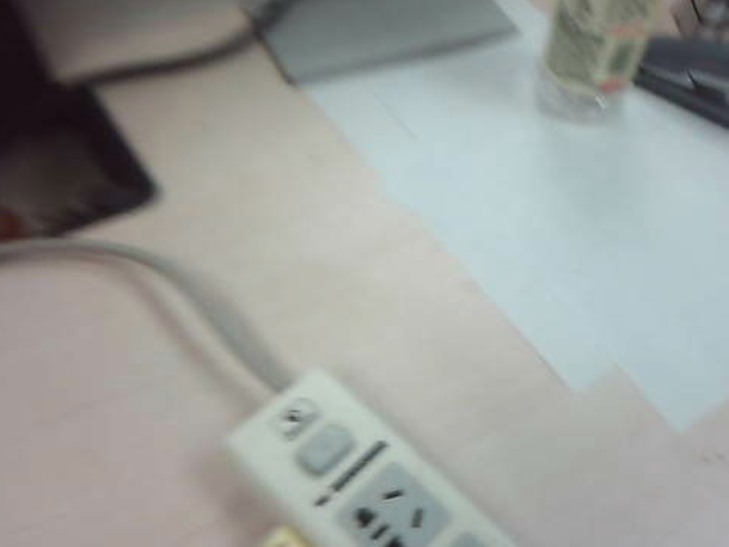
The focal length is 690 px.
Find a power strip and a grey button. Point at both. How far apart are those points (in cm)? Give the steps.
Power strip: pixel (343, 477), depth: about 28.4 cm
Grey button: pixel (330, 446), depth: about 29.0 cm
Offset in the image plane: about 1.3 cm
Depth offset = 29.0 - 28.4 = 0.6 cm
Straight-line distance = sqrt(offset in the image plane^2 + depth offset^2) = sqrt(1.3^2 + 0.6^2) = 1.4 cm
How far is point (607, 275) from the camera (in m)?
0.408
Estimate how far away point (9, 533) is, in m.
0.288
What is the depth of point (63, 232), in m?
0.375
